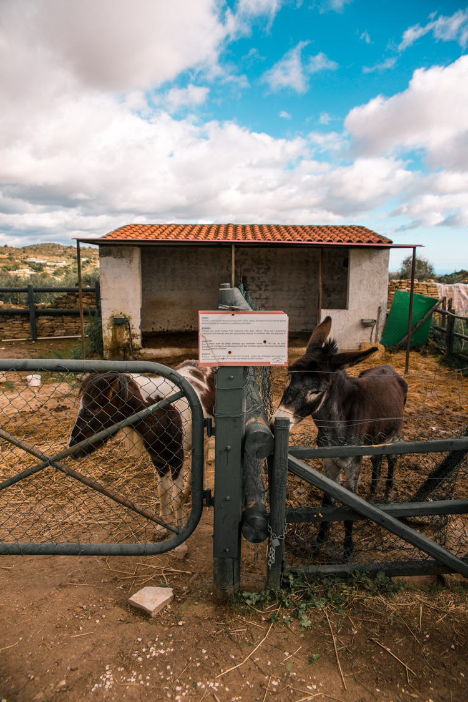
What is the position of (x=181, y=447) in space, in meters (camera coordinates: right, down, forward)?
(-0.45, 0.83, 3.29)

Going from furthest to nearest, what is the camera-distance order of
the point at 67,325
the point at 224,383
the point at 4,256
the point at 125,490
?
the point at 4,256 > the point at 67,325 > the point at 125,490 > the point at 224,383

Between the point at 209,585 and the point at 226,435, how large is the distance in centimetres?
120

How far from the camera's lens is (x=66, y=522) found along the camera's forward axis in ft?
11.3

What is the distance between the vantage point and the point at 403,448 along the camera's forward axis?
2.28 m

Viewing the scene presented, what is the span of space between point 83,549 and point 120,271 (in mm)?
9785

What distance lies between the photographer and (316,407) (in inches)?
117

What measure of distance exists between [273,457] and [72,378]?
24.4ft

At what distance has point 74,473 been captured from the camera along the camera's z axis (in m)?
2.20

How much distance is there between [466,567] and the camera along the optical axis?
241 centimetres

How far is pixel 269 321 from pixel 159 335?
13055 mm

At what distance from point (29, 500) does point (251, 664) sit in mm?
2935

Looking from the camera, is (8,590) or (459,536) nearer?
(8,590)

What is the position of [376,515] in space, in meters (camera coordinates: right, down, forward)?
(0.85, 0.98, 2.29)

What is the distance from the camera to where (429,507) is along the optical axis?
239 cm

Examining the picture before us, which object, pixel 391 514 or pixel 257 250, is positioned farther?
pixel 257 250

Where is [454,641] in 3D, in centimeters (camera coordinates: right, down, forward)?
(118, 156, 206)

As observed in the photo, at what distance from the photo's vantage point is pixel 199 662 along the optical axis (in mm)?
1888

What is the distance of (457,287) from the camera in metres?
14.0

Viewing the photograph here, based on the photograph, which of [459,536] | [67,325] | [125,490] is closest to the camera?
[459,536]

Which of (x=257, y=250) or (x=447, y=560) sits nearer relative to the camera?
(x=447, y=560)

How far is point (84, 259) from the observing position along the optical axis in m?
44.3

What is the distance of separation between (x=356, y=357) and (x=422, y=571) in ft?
4.72
